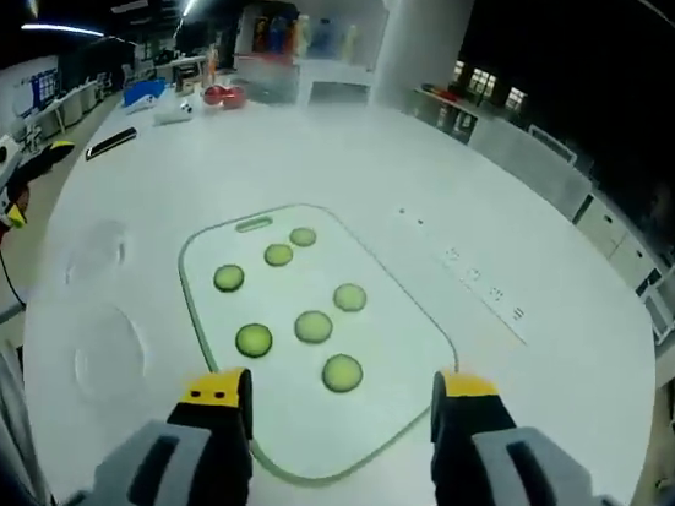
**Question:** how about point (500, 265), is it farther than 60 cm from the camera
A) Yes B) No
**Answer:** B

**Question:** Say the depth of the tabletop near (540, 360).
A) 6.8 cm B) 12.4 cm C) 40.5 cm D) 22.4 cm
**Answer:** D

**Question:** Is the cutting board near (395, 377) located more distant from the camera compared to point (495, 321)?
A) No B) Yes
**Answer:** A

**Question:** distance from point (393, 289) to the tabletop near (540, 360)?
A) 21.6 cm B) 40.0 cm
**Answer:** A

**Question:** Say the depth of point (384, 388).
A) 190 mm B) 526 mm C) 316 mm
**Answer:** A

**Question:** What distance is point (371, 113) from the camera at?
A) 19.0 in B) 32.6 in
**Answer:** B

